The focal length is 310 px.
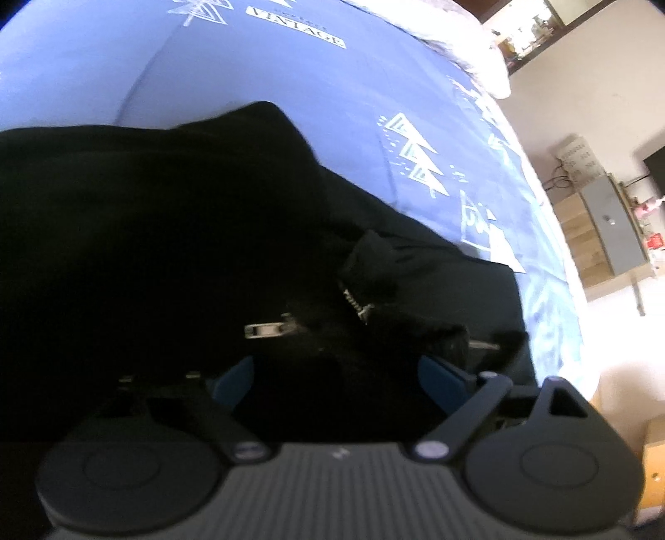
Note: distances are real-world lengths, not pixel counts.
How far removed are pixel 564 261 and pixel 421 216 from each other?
1.564ft

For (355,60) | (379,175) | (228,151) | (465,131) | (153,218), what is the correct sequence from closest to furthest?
(153,218), (228,151), (379,175), (355,60), (465,131)

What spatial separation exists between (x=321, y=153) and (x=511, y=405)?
0.26 m

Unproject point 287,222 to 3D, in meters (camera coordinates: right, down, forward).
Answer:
(-0.033, -0.041, 0.179)

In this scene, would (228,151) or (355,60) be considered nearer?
(228,151)

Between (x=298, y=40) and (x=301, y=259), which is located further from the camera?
(x=298, y=40)

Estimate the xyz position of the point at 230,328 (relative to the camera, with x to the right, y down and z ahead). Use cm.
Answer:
(-5.7, 1.9, 14.8)

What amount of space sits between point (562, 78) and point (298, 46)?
6.402ft

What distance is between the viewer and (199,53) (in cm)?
22.2

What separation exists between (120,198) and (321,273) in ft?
0.40

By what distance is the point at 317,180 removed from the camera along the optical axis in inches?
7.79

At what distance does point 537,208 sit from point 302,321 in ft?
2.06

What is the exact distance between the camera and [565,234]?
1001 mm

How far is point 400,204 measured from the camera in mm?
297

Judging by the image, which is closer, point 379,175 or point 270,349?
point 270,349

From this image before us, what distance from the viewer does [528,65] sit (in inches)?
54.40

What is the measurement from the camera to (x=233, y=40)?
0.26 meters

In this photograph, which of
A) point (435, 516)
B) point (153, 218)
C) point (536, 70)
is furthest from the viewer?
point (536, 70)

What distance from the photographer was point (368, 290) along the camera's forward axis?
0.18 m

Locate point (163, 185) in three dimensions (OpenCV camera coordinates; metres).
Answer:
(-0.096, -0.057, 0.138)

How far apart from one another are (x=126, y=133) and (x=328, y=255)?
15.5cm

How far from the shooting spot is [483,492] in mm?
44

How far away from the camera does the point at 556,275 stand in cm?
49.1
